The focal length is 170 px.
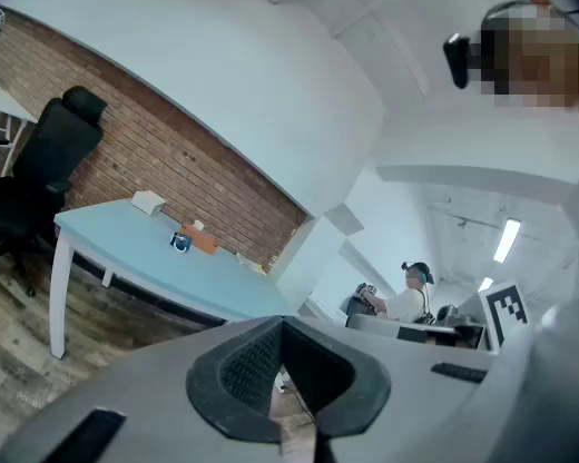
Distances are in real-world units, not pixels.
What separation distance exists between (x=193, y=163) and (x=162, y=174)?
0.24 meters

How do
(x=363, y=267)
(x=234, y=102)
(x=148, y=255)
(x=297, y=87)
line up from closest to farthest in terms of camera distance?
(x=148, y=255), (x=234, y=102), (x=297, y=87), (x=363, y=267)

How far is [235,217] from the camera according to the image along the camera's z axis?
51.05 inches

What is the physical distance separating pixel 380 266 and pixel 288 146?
195.9cm

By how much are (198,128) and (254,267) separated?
1142 mm

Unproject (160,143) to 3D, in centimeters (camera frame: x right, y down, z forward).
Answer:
(-88.2, -62.8, 90.9)

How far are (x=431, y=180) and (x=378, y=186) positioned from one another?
47.9 centimetres

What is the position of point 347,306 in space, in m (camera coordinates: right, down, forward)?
(0.844, 1.067, 2.226)

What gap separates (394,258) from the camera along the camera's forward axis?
236.4 centimetres

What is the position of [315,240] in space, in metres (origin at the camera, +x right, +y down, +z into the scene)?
(0.232, 0.083, 1.482)

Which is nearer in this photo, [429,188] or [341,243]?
[341,243]

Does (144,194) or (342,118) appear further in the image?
(342,118)

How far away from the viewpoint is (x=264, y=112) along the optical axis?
1.07 meters

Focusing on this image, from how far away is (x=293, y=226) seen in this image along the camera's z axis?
1.57 meters

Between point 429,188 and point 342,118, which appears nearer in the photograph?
point 342,118

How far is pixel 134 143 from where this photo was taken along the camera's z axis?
815mm

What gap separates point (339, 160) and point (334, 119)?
1.257ft

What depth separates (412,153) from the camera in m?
1.22

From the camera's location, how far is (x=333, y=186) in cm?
150.2

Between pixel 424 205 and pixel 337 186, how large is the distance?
226.6cm

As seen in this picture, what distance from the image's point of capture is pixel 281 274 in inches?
55.47

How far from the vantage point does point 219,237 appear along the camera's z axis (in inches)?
49.96

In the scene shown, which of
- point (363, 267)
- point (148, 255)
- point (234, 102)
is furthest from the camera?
point (363, 267)
